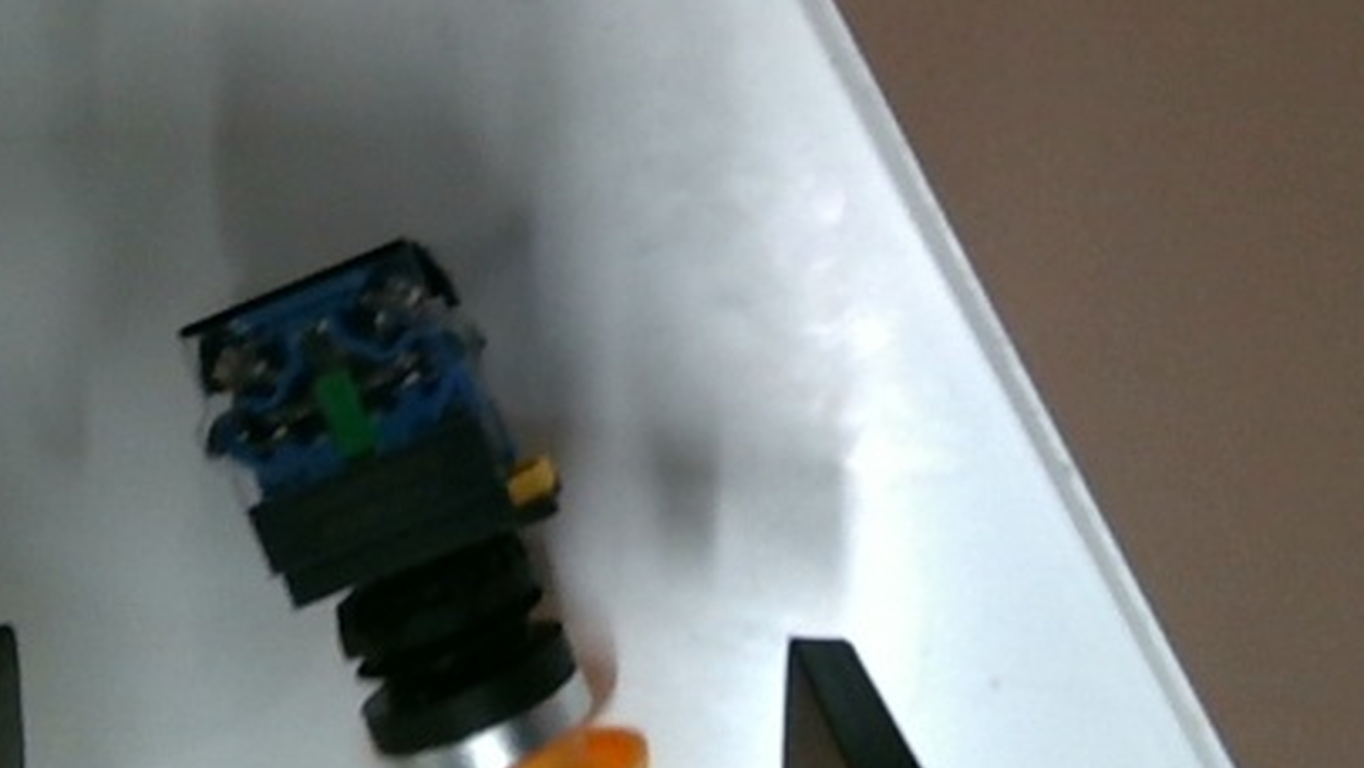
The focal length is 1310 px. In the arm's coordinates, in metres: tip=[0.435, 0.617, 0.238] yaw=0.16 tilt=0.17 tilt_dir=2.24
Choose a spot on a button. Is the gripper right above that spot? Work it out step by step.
Button: at (402, 540)
Going straight down, the gripper lands at: (420, 655)
Offset right in the image ~ -0.002 m
Offset up in the image ~ 0.015 m
Image right, in the arm's axes = (cos(yaw), sin(yaw)) = (cos(0.16), sin(0.16)) = (0.987, 0.159)
Image up, in the arm's axes = (-sin(yaw), cos(yaw)) = (-0.159, 0.987)
Move = offset right * image right + offset up * image up = -0.002 * (0.987, 0.159) + 0.015 * (-0.159, 0.987) = (-0.004, 0.014) m
Goal = tip + move = (0.435, 0.617) + (-0.004, 0.014) = (0.431, 0.631) m
Distance to move = sqrt((-0.004)**2 + 0.014**2) = 0.015 m
Lined up (within 0.02 m)? 0.015 < 0.02, so yes
